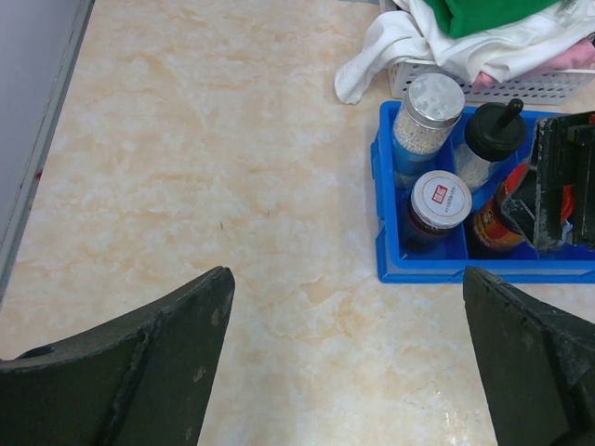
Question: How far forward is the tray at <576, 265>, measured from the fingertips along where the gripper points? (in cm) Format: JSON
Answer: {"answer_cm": 15.6}

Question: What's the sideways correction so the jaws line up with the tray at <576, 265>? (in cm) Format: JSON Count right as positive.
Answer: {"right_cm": 24.1}

